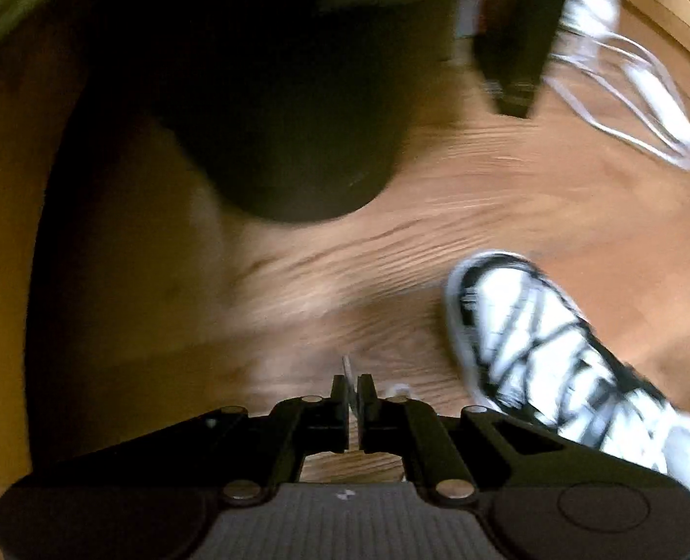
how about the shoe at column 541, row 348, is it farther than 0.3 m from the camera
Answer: No.
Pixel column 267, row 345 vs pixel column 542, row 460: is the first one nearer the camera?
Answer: No.
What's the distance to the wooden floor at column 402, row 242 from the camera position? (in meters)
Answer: 0.306 m.
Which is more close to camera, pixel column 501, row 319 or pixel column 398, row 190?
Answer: Pixel column 501, row 319.
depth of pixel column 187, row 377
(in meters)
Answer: 0.257 m.
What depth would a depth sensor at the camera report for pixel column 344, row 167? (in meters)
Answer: 0.258 m.
